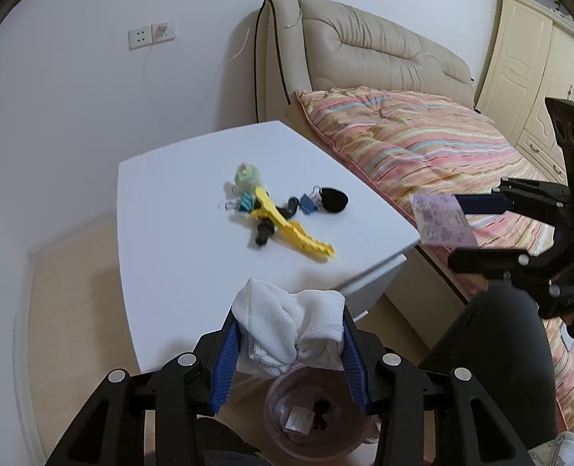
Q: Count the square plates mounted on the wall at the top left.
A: There are two plates on the wall.
Q: how far is it the point near <290, 228> to the blue binder clip near <308, 202>
A: 0.061 m
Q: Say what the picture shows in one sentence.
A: The picture shows a black gripper holding something white and crumpled near a white table in a bedroom.
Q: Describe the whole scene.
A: A black gripper holds a crumpled white wad in front of a white table with a cluster of small yellow, green, blue and black items on it. A round bin sits on the floor below, and another black robotic gripper reaches in from the right. Behind the table is a bed with a beige headboard and striped, multicolored bedding.
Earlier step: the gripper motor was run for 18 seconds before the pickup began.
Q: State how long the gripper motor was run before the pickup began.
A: It was run for 18 seconds.
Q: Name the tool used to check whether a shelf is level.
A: A spirit level is used to check whether a shelf is level.
